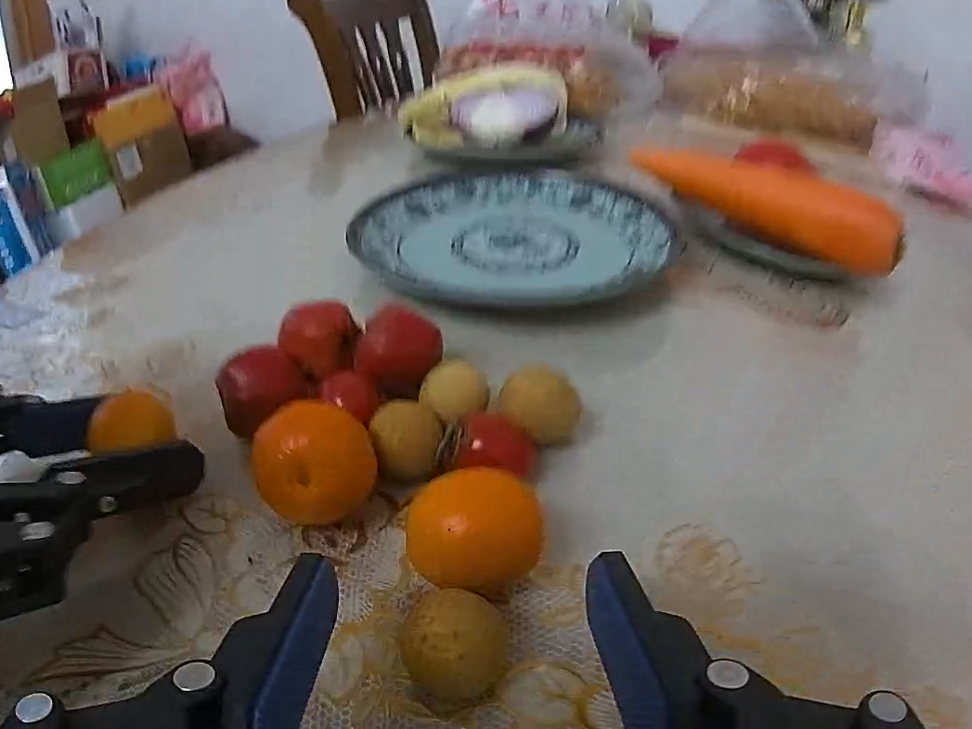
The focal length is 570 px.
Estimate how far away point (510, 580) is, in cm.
13.4
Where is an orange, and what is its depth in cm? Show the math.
Location: (475, 528)
Opposite edges: (404, 514), (544, 545)
Span in the image = √((544 − 404)² + (545 − 514)²) = 143 px
Actual span ≈ 3.5 cm
Distance from the camera = focal length × actual span / span in the image = 570 × 3.5 / 143 = 14.0 cm
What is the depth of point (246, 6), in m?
1.31
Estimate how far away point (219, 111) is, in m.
1.57
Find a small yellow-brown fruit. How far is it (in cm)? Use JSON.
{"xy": [455, 644], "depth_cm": 11.4}
